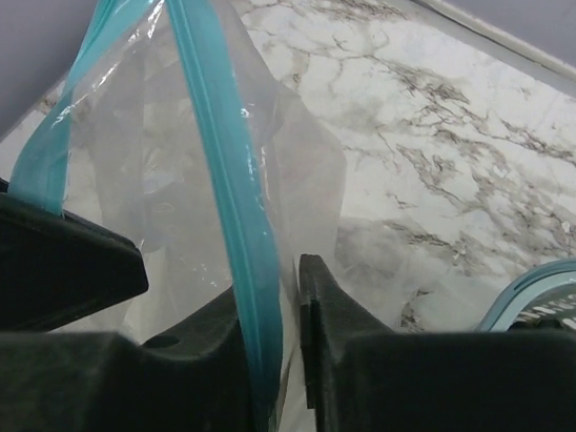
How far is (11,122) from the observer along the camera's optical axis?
0.542 meters

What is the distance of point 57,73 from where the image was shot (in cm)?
56.1

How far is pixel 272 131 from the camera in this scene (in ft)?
1.542

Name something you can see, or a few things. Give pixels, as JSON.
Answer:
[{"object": "bag", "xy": [178, 167]}]

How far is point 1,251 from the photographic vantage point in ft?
0.332

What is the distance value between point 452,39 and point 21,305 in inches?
20.74

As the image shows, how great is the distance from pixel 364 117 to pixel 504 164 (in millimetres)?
162

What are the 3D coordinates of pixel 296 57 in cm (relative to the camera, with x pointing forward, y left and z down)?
(50.8, -1.1, -19.6)

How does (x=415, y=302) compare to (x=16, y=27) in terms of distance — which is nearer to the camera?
(x=415, y=302)

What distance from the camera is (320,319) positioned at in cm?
8.7

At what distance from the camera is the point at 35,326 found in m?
0.110

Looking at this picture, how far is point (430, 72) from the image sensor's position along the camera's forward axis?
1.581 ft

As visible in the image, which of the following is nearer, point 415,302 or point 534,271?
point 534,271

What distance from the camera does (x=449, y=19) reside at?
0.505 meters

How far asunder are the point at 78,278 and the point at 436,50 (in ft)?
1.623

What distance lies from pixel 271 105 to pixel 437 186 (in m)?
0.210

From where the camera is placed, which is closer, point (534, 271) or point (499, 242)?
point (534, 271)

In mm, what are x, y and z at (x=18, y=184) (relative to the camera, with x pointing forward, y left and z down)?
(109, 70, -8)
